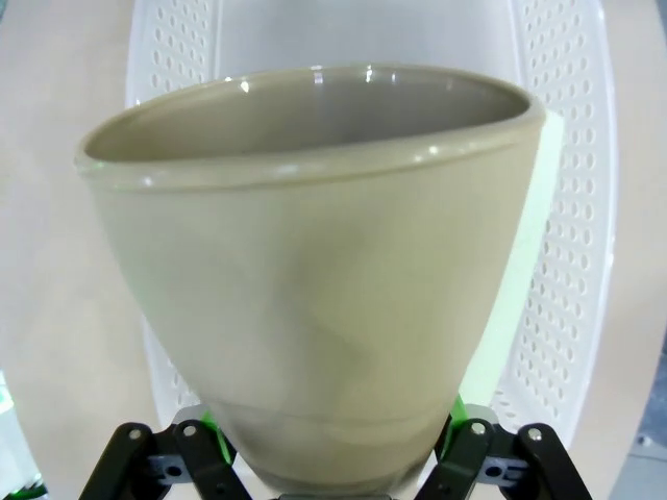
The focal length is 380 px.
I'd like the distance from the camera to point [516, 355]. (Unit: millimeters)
220 mm.
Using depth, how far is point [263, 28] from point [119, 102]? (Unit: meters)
Around 0.11 m, point to point.
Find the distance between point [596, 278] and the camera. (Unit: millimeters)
I'd estimate 141 mm.
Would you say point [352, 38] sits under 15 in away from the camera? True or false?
true
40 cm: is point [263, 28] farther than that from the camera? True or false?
false
